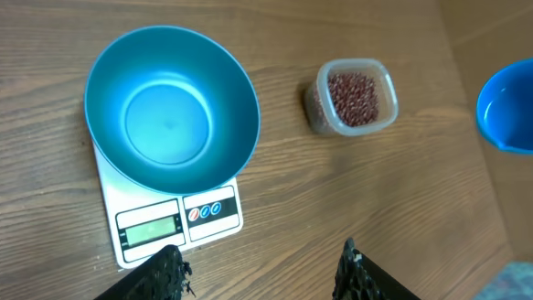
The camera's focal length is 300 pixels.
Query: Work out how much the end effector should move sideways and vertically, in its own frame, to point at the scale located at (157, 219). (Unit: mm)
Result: left: 120 / down: 138
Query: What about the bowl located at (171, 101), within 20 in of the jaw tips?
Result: Yes.
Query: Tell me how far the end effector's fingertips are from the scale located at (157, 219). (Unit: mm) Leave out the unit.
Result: 268
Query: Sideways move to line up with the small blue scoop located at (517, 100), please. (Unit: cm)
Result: right: 24
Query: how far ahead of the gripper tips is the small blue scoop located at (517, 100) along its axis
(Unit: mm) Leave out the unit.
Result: 210
